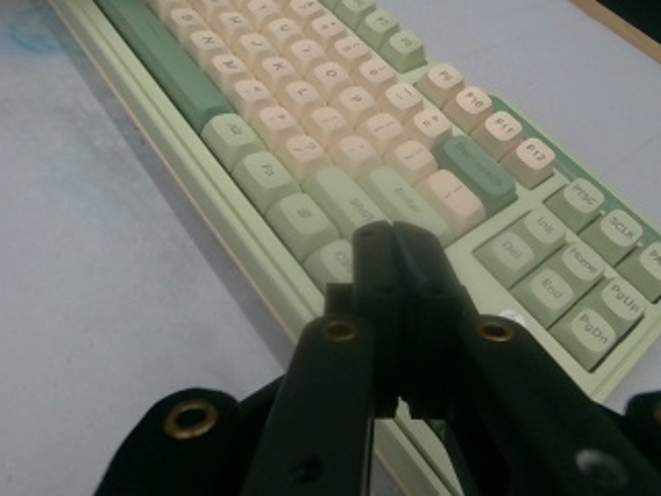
What depth does the camera see point (x=273, y=304) at? No need to be exact.
16 cm
Which is at a greater distance from the camera, point (x=75, y=218) or point (x=463, y=327)?
point (x=75, y=218)
For this image, determine the depth of point (x=219, y=408). No need to be exact.
6 cm
What's the camera's distance to point (x=441, y=257)? No need to be exact.
9 cm
